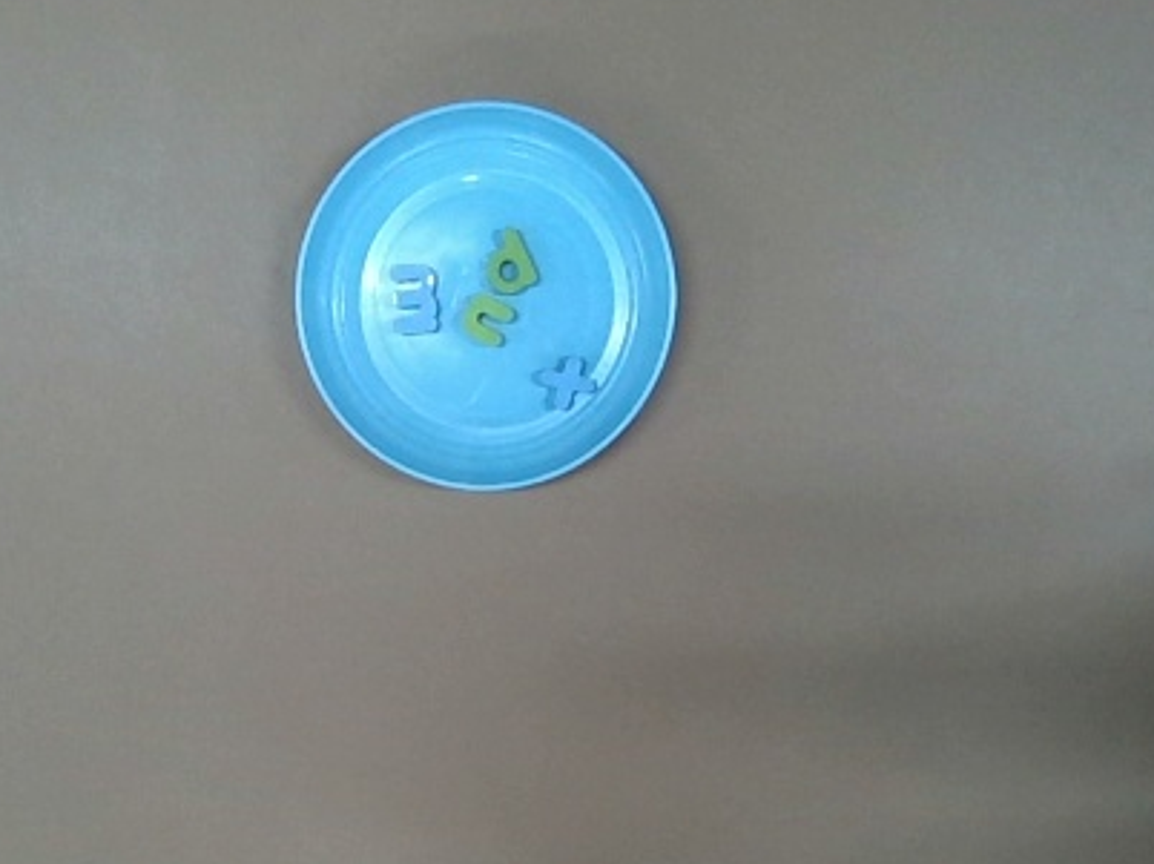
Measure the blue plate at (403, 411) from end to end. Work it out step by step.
Actual size ≈ 19.9 cm
Edges: (350, 433), (622, 161)
Apparent size = √((622 - 350)² + (433 - 161)²) = 385 px
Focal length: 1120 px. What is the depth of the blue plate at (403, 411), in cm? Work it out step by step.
Distance = focal length · actual size / apparent size = 1120 · 19.9 / 385 = 57.9 cm
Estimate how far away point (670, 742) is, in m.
0.649
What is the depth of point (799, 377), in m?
0.607
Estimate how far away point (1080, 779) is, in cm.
64.6
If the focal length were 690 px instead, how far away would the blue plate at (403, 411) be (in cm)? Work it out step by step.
Distance = focal length · actual size / apparent size = 690 · 19.9 / 385 = 35.7 cm
